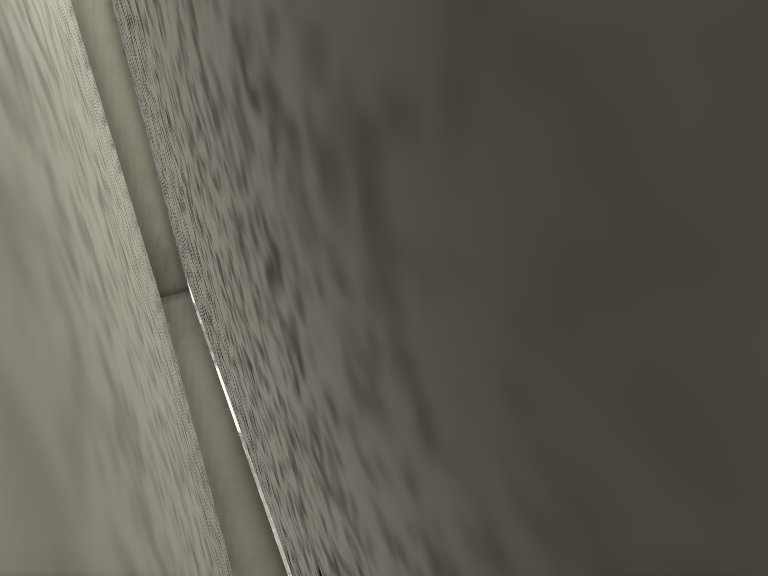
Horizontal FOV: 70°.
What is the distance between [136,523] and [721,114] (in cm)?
21.7

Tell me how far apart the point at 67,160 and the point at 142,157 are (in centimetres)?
157.3

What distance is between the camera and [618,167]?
8.5 cm

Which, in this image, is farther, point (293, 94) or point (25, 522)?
point (293, 94)

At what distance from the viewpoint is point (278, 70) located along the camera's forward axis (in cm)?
23.6

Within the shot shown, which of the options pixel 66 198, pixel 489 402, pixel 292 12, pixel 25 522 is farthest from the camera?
pixel 66 198

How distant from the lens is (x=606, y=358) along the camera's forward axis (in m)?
0.098

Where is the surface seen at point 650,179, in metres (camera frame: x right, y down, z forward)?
(0.039, -0.016, 0.080)

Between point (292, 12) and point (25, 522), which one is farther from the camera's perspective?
point (292, 12)

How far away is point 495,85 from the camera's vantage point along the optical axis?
106 millimetres

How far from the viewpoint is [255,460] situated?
3.568 ft

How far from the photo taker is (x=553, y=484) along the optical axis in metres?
0.125

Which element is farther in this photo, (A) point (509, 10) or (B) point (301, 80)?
(B) point (301, 80)

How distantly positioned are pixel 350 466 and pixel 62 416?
0.197 meters

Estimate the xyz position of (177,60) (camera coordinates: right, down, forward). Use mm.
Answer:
(-204, -225, 542)

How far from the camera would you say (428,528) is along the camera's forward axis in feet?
0.705

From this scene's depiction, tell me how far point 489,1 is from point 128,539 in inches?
7.33

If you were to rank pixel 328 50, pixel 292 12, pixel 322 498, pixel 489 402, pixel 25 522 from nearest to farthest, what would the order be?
pixel 25 522, pixel 489 402, pixel 328 50, pixel 292 12, pixel 322 498

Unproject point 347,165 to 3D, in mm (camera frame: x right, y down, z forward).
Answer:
(-13, -43, 191)

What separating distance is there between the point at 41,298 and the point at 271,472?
2.358 ft

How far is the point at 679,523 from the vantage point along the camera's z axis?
0.304 feet

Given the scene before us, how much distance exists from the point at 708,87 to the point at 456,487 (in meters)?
0.142

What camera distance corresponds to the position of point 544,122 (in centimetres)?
9.7
